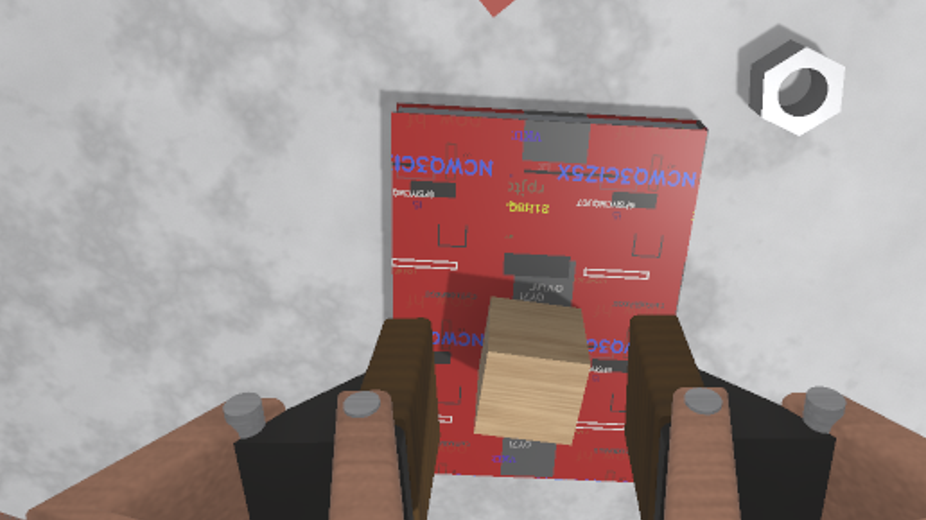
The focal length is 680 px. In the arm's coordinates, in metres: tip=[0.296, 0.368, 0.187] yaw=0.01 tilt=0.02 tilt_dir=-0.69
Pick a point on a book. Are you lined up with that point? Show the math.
Book: pixel (539, 242)
Going straight down, the gripper lands at: (518, 60)
Offset right in the picture ≈ 0.009 m
Offset up in the picture ≈ -0.094 m
Picture right, in the arm's axes = (cos(yaw), sin(yaw)) = (cos(0.01), sin(0.01)) = (1.000, 0.010)
Picture up, in the arm's axes = (-sin(yaw), cos(yaw)) = (-0.010, 1.000)
Move = offset right · picture right + offset up · picture up = 0.009 · (1.000, 0.010) + (-0.094) · (-0.010, 1.000) = (0.010, -0.094) m
Goal = tip + move = (0.296, 0.368) + (0.010, -0.094) = (0.306, 0.274) m
Distance to move = √(0.010² + (-0.094)²) = 0.095 m
Lined up (within 0.02 m)? 0.095 ≥ 0.02, so no
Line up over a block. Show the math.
Block: pixel (532, 372)
Going straight down, the gripper lands at: (518, 60)
Offset right in the picture ≈ 0.004 m
Offset up in the picture ≈ -0.139 m
Picture right, in the arm's axes = (cos(yaw), sin(yaw)) = (cos(0.01), sin(0.01)) = (1.000, 0.010)
Picture up, in the arm's axes = (-sin(yaw), cos(yaw)) = (-0.010, 1.000)
Move = offset right · picture right + offset up · picture up = 0.004 · (1.000, 0.010) + (-0.139) · (-0.010, 1.000) = (0.005, -0.139) m
Goal = tip + move = (0.296, 0.368) + (0.005, -0.139) = (0.301, 0.229) m
Distance to move = √(0.005² + (-0.139)²) = 0.139 m
Lined up before moving (within 0.02 m)? 0.139 ≥ 0.02, so no
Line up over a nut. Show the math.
Nut: pixel (815, 97)
Going straight down, the gripper lands at: (518, 60)
Offset right in the picture ≈ 0.149 m
Offset up in the picture ≈ -0.020 m
Picture right, in the arm's axes = (cos(yaw), sin(yaw)) = (cos(0.01), sin(0.01)) = (1.000, 0.010)
Picture up, in the arm's axes = (-sin(yaw), cos(yaw)) = (-0.010, 1.000)
Move = offset right · picture right + offset up · picture up = 0.149 · (1.000, 0.010) + (-0.020) · (-0.010, 1.000) = (0.149, -0.019) m
Goal = tip + move = (0.296, 0.368) + (0.149, -0.019) = (0.445, 0.349) m
Distance to move = √(0.149² + (-0.019)²) = 0.150 m
Lined up before moving (within 0.02 m)? 0.150 ≥ 0.02, so no
